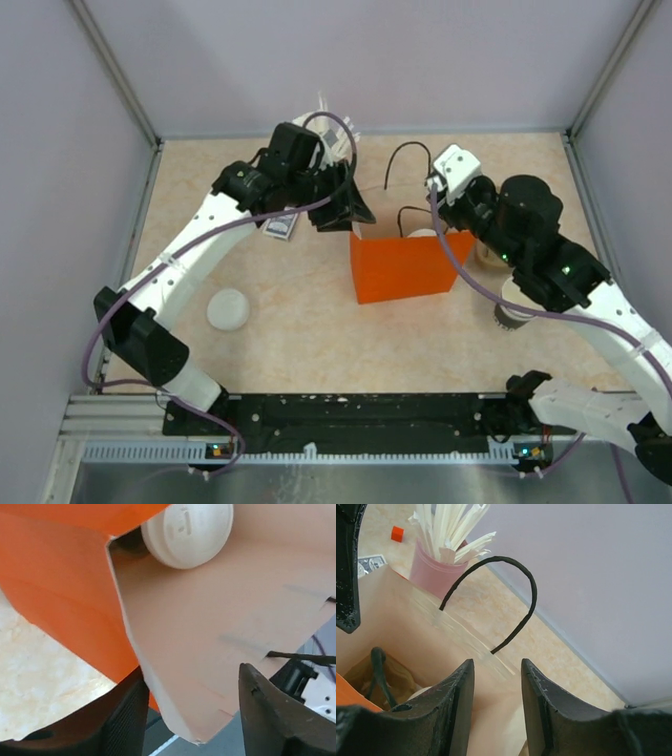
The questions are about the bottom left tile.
Counting only the direction the gripper points, the coffee @ x=187, y=520 is ahead of the jaw tips by 16.7 cm.
